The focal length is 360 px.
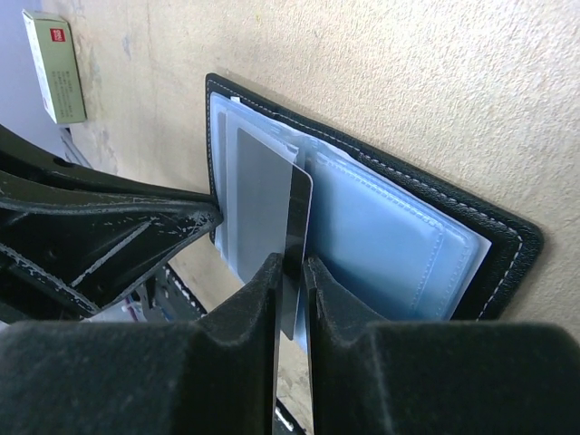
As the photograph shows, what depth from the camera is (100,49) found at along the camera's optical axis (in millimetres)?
321

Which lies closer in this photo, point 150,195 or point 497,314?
point 497,314

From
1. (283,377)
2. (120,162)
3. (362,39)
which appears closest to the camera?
(362,39)

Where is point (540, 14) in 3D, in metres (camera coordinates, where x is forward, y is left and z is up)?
(0.074, -0.051, 0.044)

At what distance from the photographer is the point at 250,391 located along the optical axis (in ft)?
0.201

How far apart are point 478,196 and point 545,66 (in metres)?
0.033

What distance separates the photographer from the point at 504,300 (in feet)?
0.299

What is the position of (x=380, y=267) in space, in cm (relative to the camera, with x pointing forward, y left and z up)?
(11.7, -2.8, -1.5)

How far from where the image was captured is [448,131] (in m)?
0.095

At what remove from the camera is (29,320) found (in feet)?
0.532

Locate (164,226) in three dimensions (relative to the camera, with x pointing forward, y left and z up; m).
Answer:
(0.184, 0.068, -0.002)

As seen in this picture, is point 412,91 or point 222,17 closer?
point 412,91

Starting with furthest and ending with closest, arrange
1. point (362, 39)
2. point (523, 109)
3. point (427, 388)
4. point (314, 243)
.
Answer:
point (314, 243), point (362, 39), point (523, 109), point (427, 388)

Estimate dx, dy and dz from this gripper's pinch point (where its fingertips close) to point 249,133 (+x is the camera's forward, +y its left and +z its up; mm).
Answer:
(1, 18, 53)

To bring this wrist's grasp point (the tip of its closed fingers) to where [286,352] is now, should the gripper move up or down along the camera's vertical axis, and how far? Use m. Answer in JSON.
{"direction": "down", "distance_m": 0.058}

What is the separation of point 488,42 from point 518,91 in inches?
0.54

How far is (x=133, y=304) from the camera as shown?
0.464m

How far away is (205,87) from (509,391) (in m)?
0.195

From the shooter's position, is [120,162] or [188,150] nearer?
[188,150]

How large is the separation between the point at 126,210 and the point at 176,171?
92mm

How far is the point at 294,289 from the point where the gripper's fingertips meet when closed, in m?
0.015

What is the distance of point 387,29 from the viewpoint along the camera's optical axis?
0.101m

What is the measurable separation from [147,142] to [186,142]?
3.09 inches

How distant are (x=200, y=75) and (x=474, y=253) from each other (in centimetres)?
16.5

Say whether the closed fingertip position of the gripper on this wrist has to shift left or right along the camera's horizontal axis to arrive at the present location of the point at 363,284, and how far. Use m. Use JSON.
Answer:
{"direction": "right", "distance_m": 0.025}

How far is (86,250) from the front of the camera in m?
0.175

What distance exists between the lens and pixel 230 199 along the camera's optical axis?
0.184 meters
